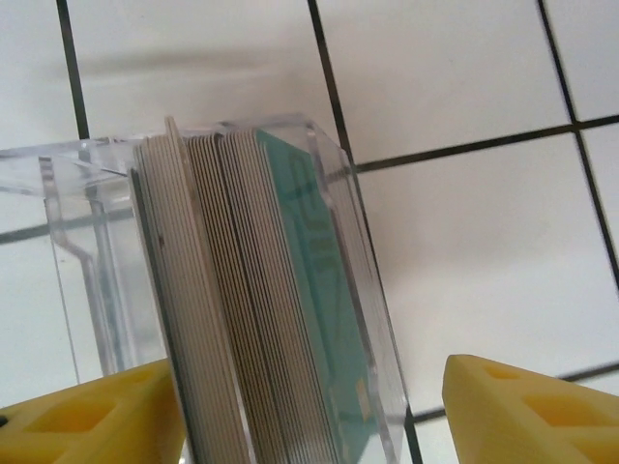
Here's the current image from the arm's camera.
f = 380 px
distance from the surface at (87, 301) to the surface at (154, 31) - 11.0 centimeters
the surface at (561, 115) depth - 16.2 centimeters
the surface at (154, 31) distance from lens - 15.3 centimeters
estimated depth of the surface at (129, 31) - 15.2 centimeters
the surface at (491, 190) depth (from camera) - 15.7 centimeters
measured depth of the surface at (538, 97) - 16.2 centimeters
